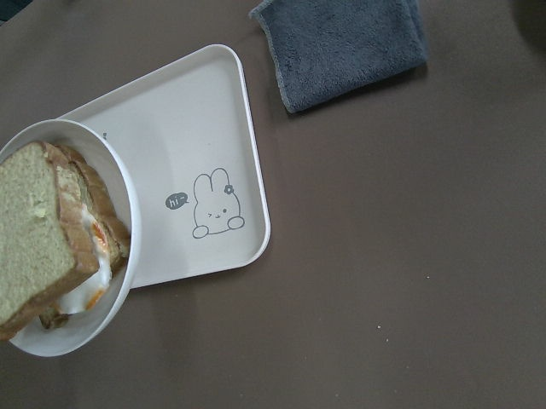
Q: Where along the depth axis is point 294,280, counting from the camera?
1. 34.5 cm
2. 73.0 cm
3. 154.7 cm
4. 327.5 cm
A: 1.
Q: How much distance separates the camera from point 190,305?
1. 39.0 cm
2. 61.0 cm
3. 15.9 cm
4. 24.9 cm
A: 1.
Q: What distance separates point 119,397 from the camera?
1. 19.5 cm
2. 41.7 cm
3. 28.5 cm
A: 2.
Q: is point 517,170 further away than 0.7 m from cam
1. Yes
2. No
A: 2.
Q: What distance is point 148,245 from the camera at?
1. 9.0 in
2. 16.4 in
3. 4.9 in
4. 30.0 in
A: 2.
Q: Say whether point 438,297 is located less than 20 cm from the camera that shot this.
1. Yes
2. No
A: 2.
